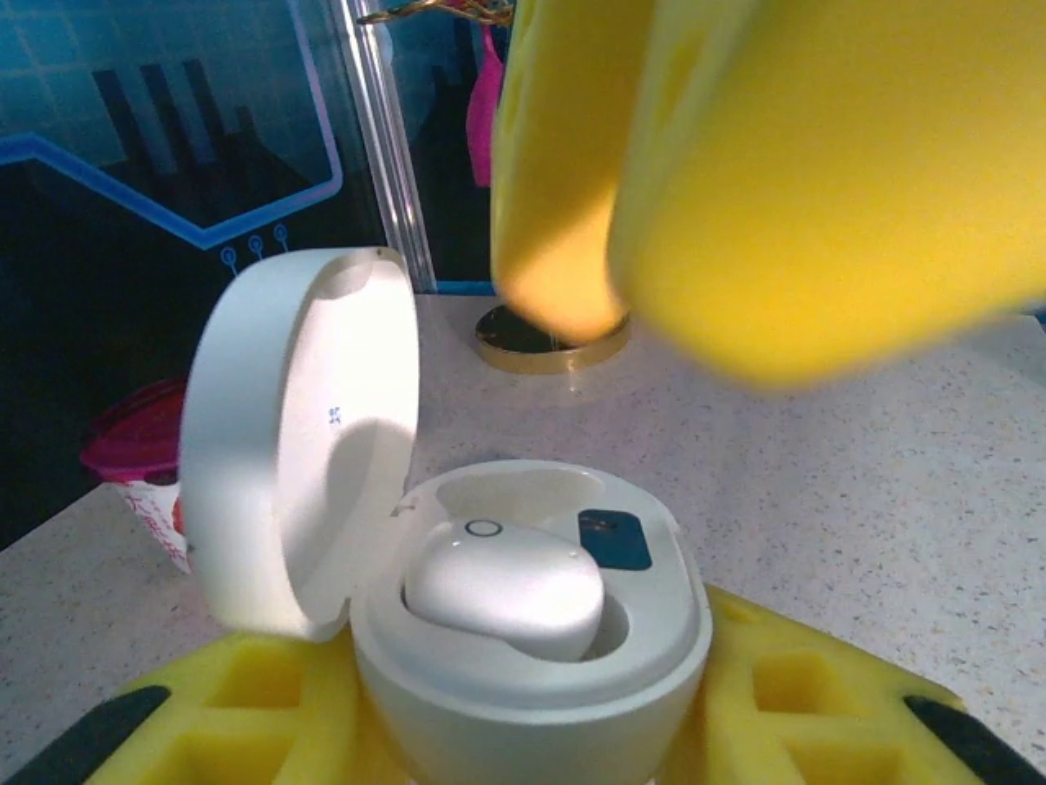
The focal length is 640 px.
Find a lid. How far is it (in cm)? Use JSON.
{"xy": [306, 404], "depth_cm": 8.0}
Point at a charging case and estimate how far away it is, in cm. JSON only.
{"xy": [572, 718], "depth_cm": 5.3}
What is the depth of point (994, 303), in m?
0.033
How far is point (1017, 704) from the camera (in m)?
0.269
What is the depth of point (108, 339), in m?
0.525
